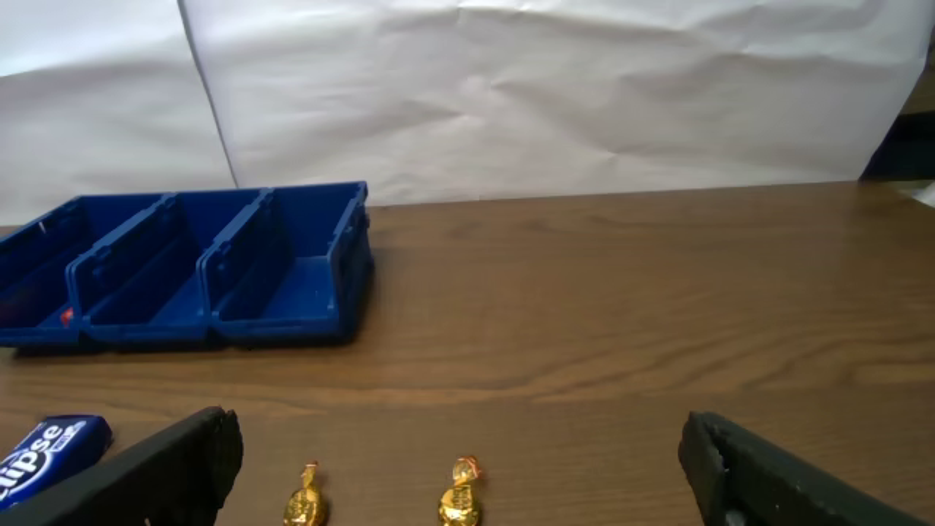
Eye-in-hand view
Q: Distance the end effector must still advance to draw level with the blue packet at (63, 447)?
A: The blue packet at (63, 447) is 119 millimetres ahead.
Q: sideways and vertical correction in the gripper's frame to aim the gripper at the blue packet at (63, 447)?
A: Move the gripper 239 millimetres to the left and 153 millimetres down.
